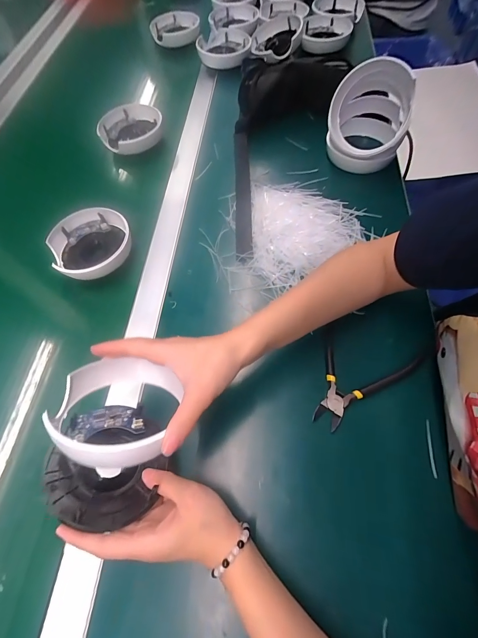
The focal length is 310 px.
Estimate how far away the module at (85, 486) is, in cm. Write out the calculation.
Endpoints: (106, 406), (106, 532)
True span ~ 11.7 cm
Span in the image = 532 - 406 = 126 px
Depth = focal length * true span / span in the image = 310 * 11.7 / 126 = 28.8 cm
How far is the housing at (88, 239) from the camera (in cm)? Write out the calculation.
Endpoints: (45, 242), (131, 242)
True span ~ 12.9 cm
Span in the image = 131 - 45 = 86 px
Depth = focal length * true span / span in the image = 310 * 12.9 / 86 = 46.5 cm
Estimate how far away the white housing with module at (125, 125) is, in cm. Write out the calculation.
Endpoints: (96, 129), (162, 129)
True span ~ 12.2 cm
Span in the image = 162 - 96 = 66 px
Depth = focal length * true span / span in the image = 310 * 12.2 / 66 = 57.3 cm
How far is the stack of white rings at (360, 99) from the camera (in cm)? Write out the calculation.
Endpoints: (371, 59), (371, 173)
True span ~ 18.3 cm
Span in the image = 173 - 59 = 114 px
Depth = focal length * true span / span in the image = 310 * 18.3 / 114 = 49.8 cm
